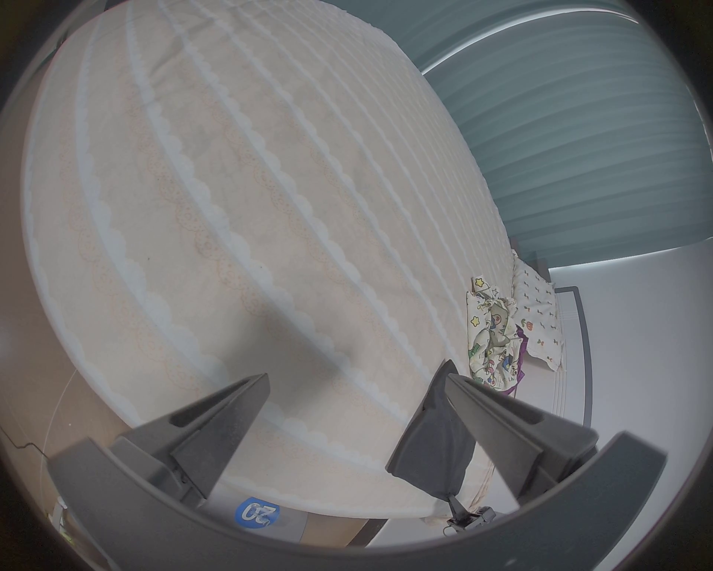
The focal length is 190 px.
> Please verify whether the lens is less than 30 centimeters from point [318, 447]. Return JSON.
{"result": true}
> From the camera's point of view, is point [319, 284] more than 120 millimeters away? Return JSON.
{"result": true}
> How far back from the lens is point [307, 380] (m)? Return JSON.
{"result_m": 0.159}
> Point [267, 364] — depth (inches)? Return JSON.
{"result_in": 5.5}
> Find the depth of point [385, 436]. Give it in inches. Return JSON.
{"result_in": 8.2}
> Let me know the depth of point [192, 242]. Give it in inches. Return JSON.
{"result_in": 4.5}
